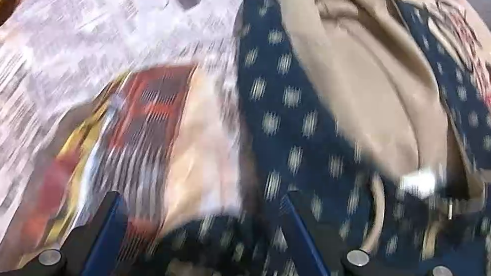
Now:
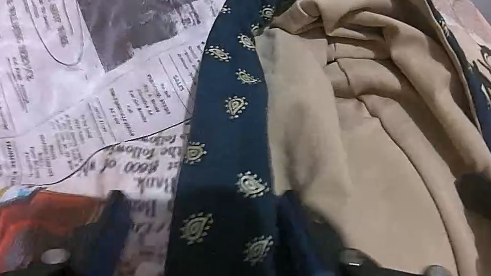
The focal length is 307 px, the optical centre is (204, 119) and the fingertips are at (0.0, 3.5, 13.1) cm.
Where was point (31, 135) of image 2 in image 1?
[141, 44]
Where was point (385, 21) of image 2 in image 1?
out of view
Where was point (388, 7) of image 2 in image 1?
out of view
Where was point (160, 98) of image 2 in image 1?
[220, 22]
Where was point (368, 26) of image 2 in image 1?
out of view
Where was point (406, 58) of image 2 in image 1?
out of view
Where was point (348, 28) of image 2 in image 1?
out of view
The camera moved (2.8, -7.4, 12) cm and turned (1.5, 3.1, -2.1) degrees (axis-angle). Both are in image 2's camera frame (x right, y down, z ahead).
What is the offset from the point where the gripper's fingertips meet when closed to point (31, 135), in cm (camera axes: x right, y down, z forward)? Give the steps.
Match in image 1: (141, 44)
Lens distortion: too large to triangulate
Depth by eye ≈ 15.8 cm
Right of the camera ≈ -10.0 cm
Down from the camera ≈ 0.9 cm
Offset = (right, down, depth) - fingertips = (-10.0, 0.9, 15.8) - (0.0, 3.5, 13.1) = (-10.0, -2.6, 2.7) cm
If I closed now, would that point be between the fingertips? no
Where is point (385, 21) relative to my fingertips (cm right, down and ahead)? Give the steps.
Match in image 1: out of view, so can't triangulate
Depth by eye ≈ 13.7 cm
Right of the camera ≈ 9.7 cm
Down from the camera ≈ -5.2 cm
Offset = (right, down, depth) - fingertips = (9.7, -5.2, 13.7) - (0.0, 3.5, 13.1) = (9.7, -8.7, 0.6) cm
If I closed now, would that point be between the fingertips? no
